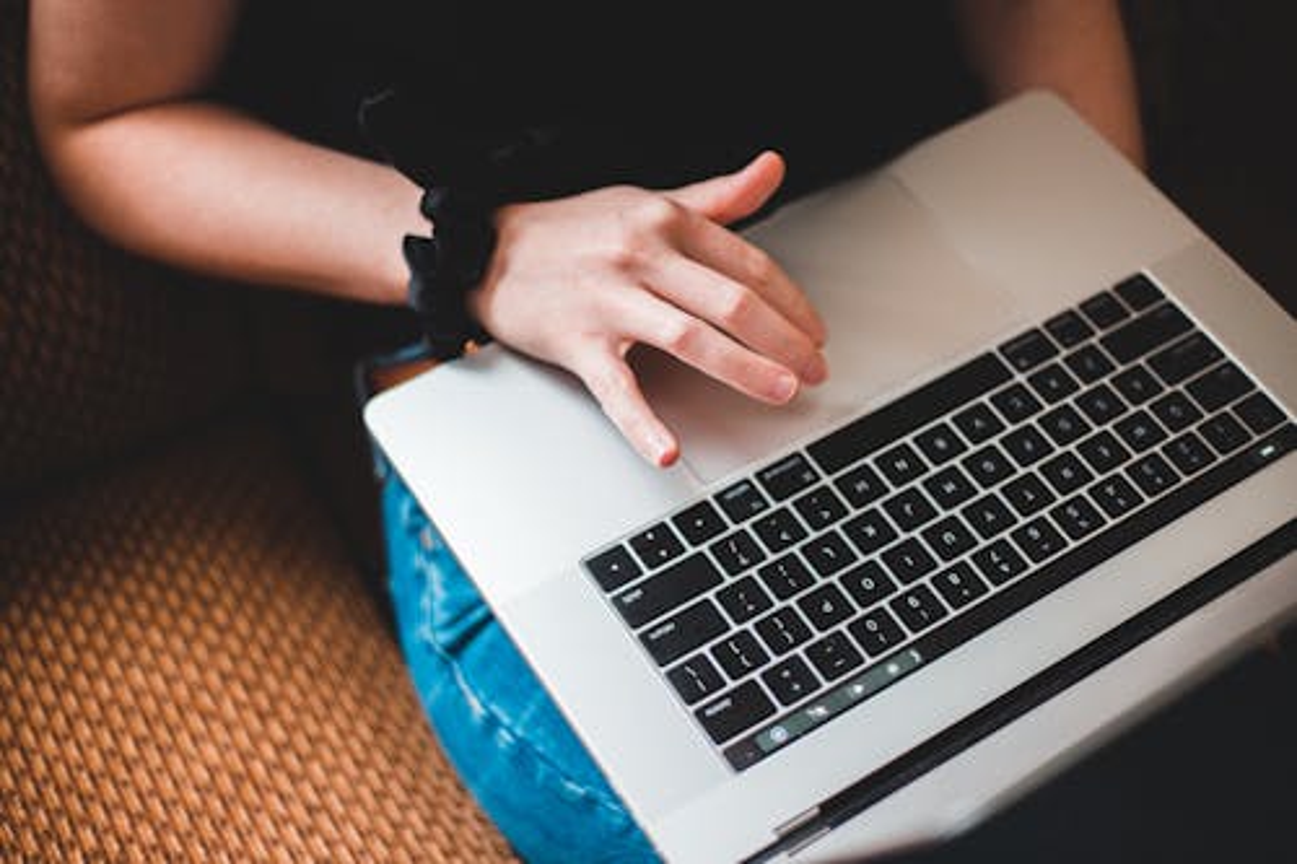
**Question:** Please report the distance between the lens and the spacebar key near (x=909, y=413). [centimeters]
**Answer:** It's about 80.0cm away.

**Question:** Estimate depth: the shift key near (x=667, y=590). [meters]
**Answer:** Roughly 0.755m from the viewpoint.

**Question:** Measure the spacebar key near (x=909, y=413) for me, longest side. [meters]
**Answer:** Approximately 0.091m.

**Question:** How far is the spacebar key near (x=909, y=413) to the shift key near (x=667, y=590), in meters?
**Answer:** That's roughly 0.135m.

